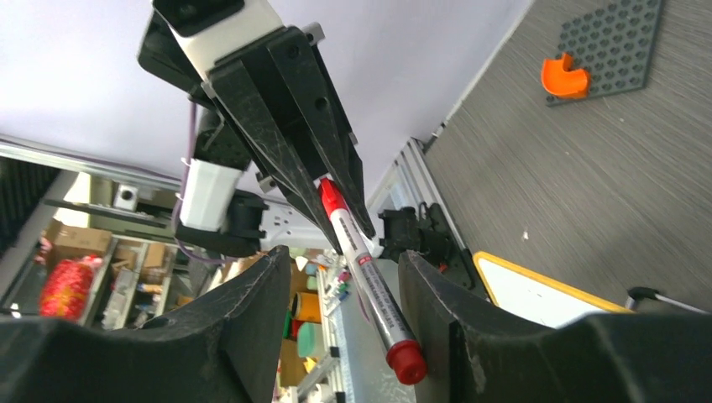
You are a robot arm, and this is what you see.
To reach the red cap at [404, 357], which vertical direction in the picture must the dark grey studded plate at [606, 37] travel? Return JSON.
=> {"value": "down"}
In relation to the red cap at [404, 357], is the dark grey studded plate at [606, 37] right or left in the image? Return JSON.
=> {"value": "right"}
State whether the red cap at [404, 357] lies to the right or left of the whiteboard at [527, 294] as seen in the image. Return JSON.
=> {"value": "left"}
To reach the dark grey studded plate at [606, 37] in this image, which way should the whiteboard at [527, 294] go vertically? Return JSON.
=> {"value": "up"}
When the whiteboard at [527, 294] is the comparison point, does the red cap at [404, 357] sit farther from the camera or closer to it? Return JSON.
=> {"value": "closer"}
Relative to the dark grey studded plate at [606, 37], is the whiteboard at [527, 294] farther from or closer to the camera? Return JSON.
=> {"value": "closer"}
